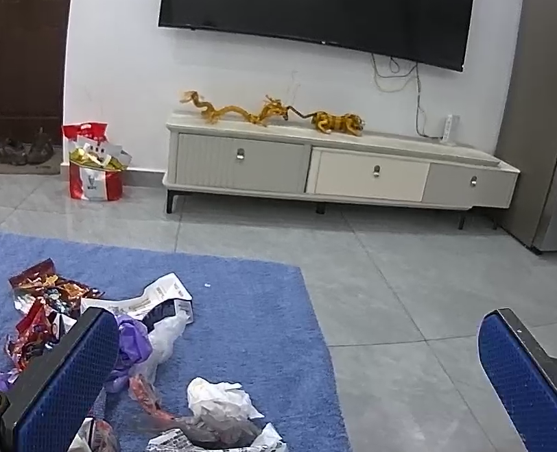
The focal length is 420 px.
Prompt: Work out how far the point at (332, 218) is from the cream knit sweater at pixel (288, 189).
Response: not found

Prompt: At which pixel can you see a grey tile floor, and how far away, in m?
Response: (427, 291), 1.53 metres

Prompt: how far away is the point at (7, 222) from the camera in this shot
Response: 1.56 metres

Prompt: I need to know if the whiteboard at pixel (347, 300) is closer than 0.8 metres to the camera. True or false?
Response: not in view

